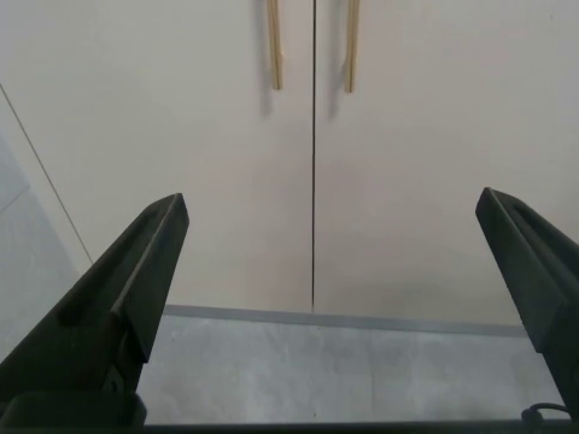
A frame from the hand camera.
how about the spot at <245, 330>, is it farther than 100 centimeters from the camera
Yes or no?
No
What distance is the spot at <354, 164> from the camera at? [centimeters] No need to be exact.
52 centimeters
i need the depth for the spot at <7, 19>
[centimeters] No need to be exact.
45 centimeters
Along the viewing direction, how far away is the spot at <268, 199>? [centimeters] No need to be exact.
57 centimeters
